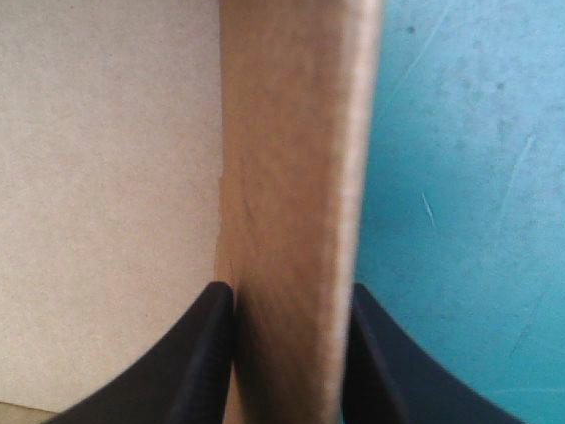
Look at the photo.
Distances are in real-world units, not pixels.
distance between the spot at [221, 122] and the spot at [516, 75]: 9 centimeters
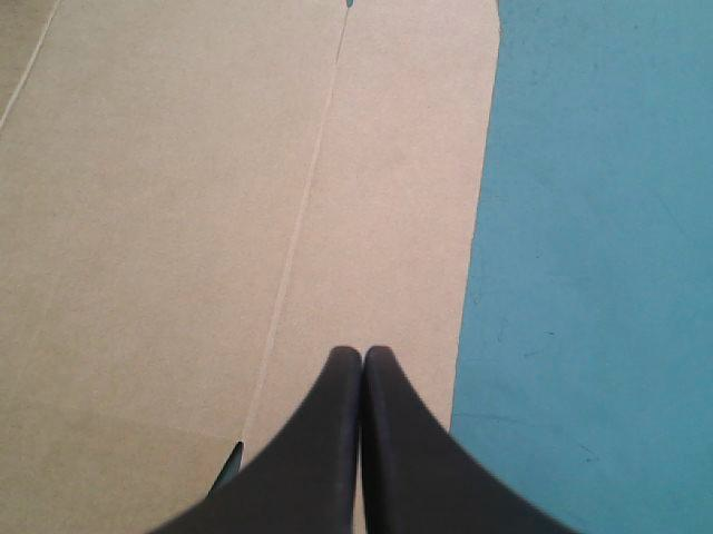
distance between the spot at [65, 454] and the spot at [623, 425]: 28 centimeters
